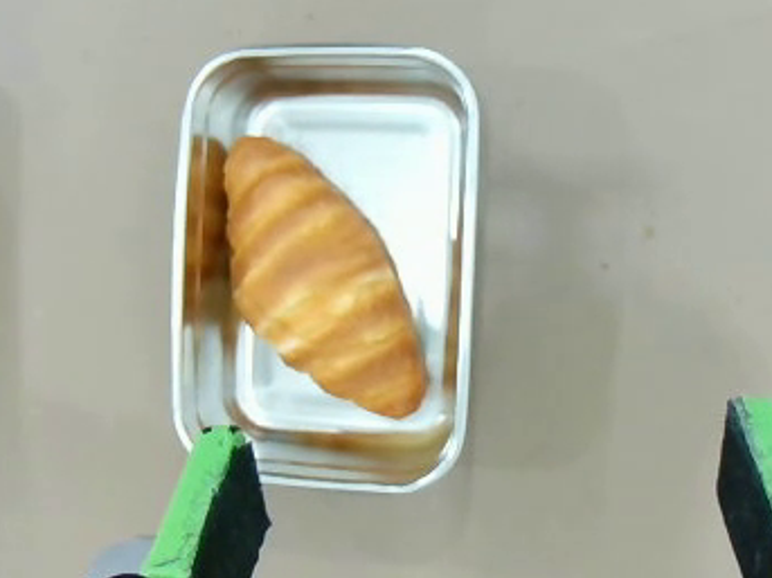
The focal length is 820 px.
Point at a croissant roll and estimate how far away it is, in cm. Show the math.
Pixel: (311, 271)
Endpoints: (225, 189), (424, 388)
Size in the image = √((424 − 225)² + (388 − 189)²) = 281 px
Real size ≈ 12.9 cm
Depth = focal length × real size / size in the image = 820 × 12.9 / 281 = 37.6 cm
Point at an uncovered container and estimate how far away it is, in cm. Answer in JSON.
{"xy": [381, 115], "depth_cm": 38.5}
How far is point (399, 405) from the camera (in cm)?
36.6
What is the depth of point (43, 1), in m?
0.395
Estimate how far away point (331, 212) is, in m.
0.359
